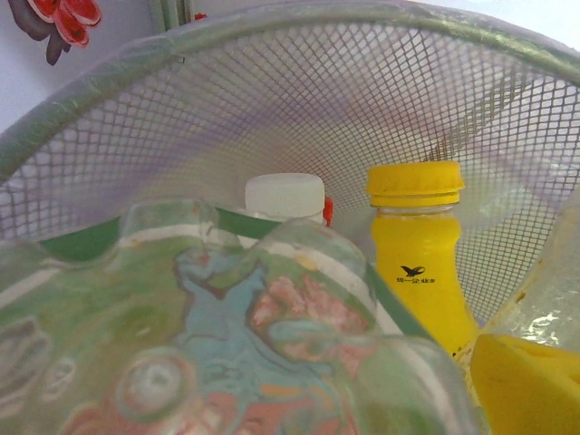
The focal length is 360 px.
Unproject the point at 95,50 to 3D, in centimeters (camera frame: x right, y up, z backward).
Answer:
(-18.5, 15.9, -33.6)

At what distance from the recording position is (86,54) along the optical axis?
0.33m

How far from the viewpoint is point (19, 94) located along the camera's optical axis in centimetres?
27.7

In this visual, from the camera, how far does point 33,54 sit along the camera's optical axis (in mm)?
274

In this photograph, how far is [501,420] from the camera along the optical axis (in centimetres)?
10.9

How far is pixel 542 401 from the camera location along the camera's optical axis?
0.10 meters

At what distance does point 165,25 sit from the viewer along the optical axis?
0.41 metres

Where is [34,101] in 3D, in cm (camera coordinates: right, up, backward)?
(-21.3, 9.6, -29.4)

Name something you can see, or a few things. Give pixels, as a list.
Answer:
- yellow cap [415, 185]

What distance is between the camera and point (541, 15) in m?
0.29

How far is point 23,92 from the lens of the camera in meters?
0.28
